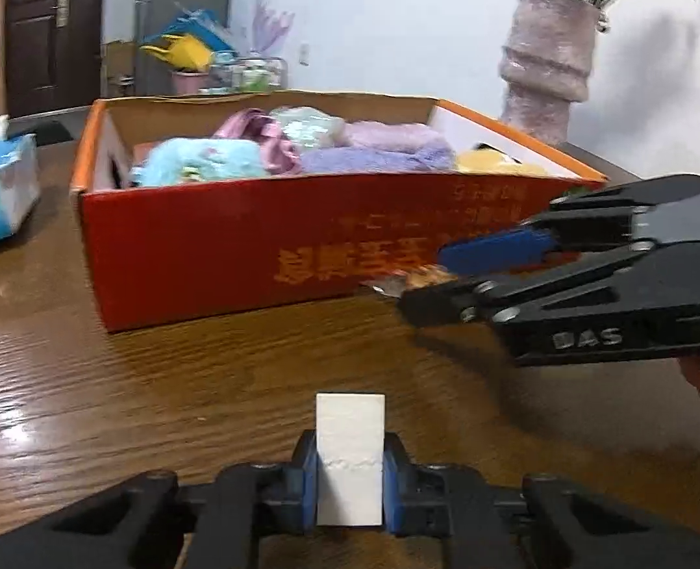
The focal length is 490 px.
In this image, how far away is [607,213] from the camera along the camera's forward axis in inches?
7.77

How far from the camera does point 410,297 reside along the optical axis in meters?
0.21

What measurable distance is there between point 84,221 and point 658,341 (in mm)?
211

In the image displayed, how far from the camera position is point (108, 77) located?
3483mm

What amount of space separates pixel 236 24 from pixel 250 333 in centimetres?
273.9

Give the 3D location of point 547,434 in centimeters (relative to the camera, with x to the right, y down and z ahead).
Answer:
(8.5, 6.3, 18.9)

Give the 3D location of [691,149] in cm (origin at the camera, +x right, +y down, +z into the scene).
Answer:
(53.1, -22.4, 60.4)

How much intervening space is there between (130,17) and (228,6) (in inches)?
68.69

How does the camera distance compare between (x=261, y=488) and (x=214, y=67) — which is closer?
(x=261, y=488)

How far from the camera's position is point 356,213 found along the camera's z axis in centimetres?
22.6

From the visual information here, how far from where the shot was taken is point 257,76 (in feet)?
6.03

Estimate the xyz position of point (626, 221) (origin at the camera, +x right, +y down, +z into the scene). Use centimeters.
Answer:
(12.2, -3.0, 19.0)

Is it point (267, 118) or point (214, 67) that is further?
point (214, 67)

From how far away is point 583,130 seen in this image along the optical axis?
78.8 cm

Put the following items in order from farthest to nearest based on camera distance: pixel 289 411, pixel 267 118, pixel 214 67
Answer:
pixel 214 67
pixel 267 118
pixel 289 411

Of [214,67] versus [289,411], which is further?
[214,67]

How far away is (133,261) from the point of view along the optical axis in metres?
0.19

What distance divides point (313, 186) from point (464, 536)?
0.541 ft

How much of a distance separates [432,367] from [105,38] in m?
4.63

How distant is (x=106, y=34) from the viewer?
355.6 centimetres

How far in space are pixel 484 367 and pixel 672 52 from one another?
2.348 ft

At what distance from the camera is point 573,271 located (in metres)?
0.16

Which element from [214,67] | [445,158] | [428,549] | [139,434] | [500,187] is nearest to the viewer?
[428,549]
